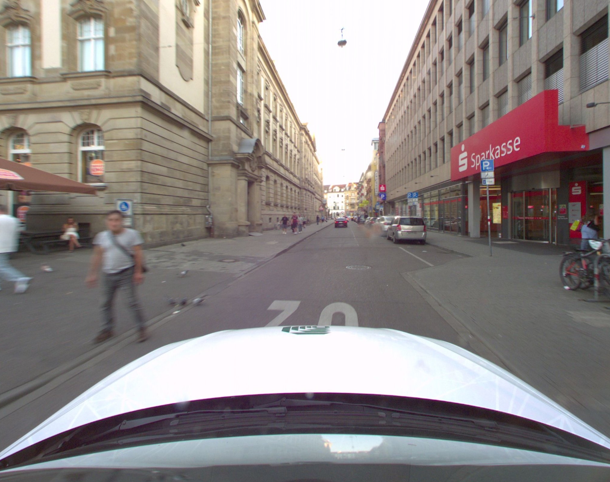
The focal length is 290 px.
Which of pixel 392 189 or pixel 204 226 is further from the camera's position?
pixel 392 189

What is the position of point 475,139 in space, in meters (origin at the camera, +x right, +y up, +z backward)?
(8.40, 4.96, -14.12)

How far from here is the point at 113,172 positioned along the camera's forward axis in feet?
41.1

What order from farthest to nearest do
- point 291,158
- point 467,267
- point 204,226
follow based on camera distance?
point 291,158 > point 204,226 > point 467,267

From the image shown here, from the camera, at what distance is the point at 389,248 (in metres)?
14.0

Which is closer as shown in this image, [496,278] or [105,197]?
[496,278]

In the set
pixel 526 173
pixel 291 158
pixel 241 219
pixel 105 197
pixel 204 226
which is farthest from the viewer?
pixel 291 158

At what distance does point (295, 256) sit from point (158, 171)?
7797mm

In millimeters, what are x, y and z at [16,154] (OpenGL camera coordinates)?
(-14362, 4221, -14012)

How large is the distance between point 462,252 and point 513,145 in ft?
14.6

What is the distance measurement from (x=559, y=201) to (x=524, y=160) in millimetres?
4305

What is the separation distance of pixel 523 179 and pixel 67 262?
1956cm

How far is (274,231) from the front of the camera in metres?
26.5

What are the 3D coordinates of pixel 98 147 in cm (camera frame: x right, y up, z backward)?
(-954, 425, -1303)

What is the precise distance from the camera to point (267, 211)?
29246mm

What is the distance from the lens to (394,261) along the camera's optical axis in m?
10.2

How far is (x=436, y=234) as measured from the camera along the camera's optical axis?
21.7 meters

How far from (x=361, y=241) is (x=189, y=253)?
10.3m

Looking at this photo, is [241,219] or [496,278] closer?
[496,278]

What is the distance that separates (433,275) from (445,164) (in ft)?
56.5

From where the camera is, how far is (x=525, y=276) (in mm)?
6985

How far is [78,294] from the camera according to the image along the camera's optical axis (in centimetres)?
581

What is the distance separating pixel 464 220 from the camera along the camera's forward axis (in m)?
23.5
